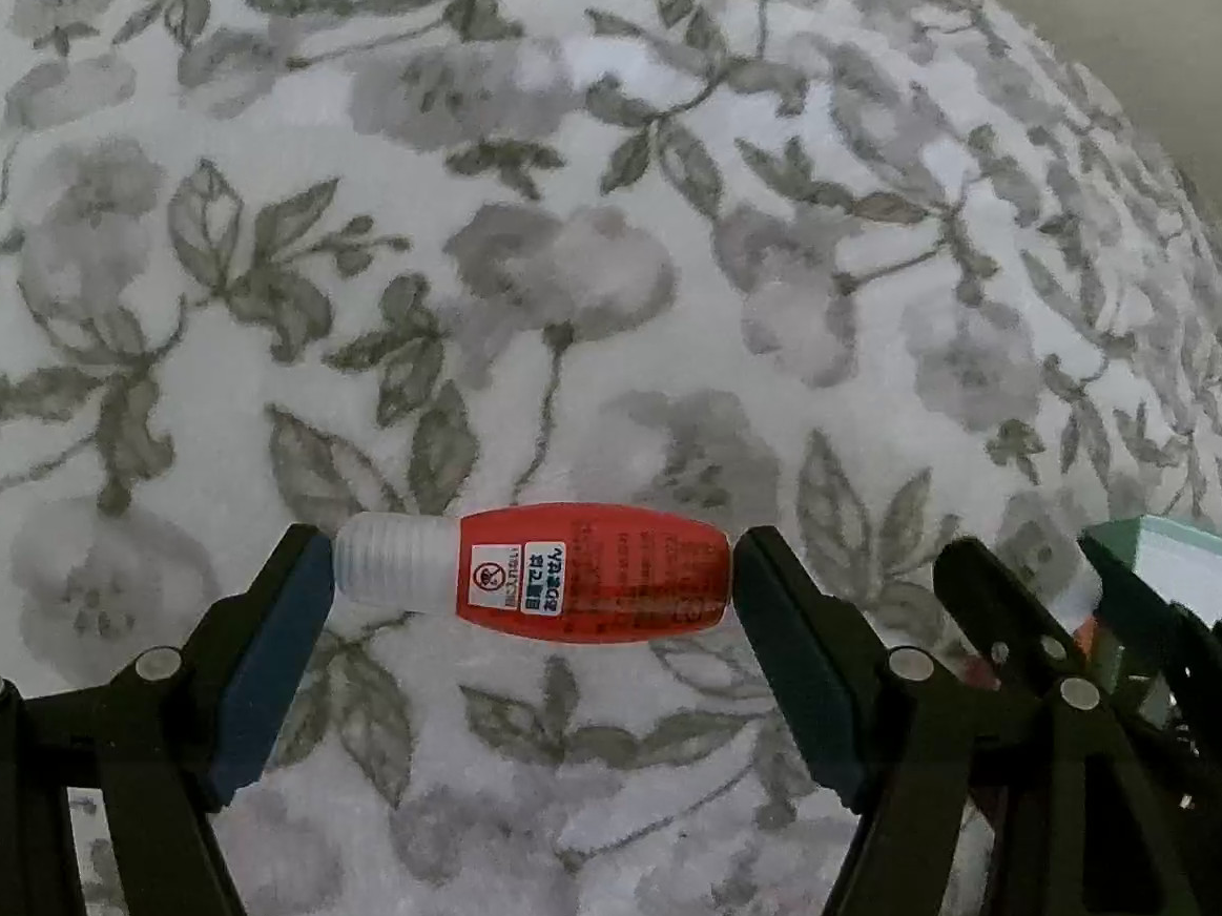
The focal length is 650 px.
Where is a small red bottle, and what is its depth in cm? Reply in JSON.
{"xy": [593, 567], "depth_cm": 10.7}
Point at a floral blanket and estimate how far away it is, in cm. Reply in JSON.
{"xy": [425, 118], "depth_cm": 19.5}
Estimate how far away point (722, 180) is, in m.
0.202
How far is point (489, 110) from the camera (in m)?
0.199
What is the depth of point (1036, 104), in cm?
25.0
